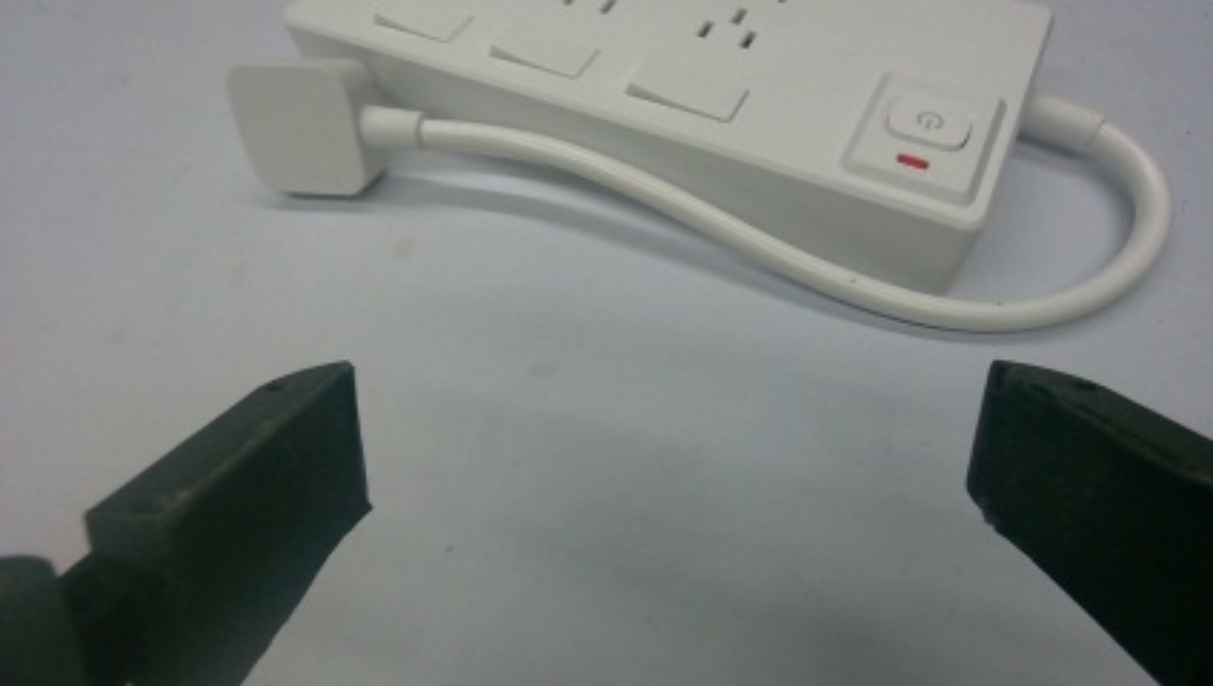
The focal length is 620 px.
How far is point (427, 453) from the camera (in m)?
0.14
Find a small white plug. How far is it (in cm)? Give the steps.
Position in the image: (301, 101)
Edge pixels: (298, 61), (316, 192)
Size in the image = √((316 - 298)² + (192 - 61)²) = 132 px
True size ≈ 3.5 cm
Distance = focal length × true size / size in the image = 620 × 3.5 / 132 = 16.4 cm
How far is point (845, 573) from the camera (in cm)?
12.0
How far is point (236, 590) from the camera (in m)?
0.06
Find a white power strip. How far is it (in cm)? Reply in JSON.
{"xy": [811, 121], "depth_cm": 15.0}
